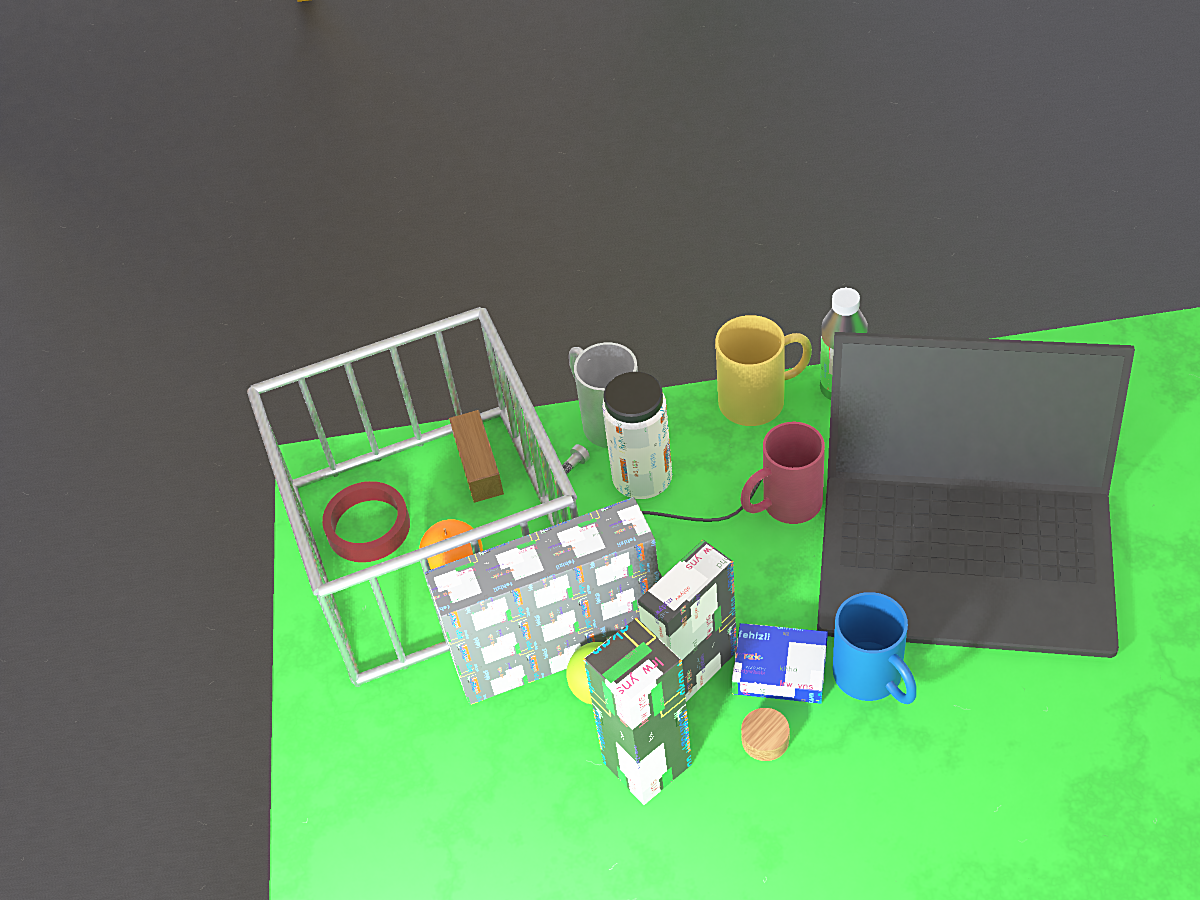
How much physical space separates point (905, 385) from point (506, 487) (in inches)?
18.29

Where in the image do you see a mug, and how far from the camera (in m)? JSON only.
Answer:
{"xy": [787, 484], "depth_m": 1.668}

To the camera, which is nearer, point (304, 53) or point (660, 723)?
point (660, 723)

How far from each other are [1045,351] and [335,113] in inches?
85.94

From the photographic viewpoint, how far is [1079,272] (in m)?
2.93

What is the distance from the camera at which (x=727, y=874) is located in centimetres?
148.1

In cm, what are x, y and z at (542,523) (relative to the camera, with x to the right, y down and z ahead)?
(-6.5, 8.2, 175.4)

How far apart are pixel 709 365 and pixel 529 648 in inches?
53.91

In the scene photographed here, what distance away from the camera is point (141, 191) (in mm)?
3317

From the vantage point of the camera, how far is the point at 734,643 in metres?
1.61

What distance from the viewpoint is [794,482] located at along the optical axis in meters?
1.66

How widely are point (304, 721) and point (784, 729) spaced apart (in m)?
0.50

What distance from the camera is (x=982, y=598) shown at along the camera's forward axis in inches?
64.12

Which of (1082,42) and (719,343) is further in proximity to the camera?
(1082,42)

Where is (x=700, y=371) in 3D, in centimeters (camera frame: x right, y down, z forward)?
(18.4, -14.4, 286.6)

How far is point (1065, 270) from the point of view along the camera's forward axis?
2.94 meters

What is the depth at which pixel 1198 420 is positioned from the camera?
176.1 cm
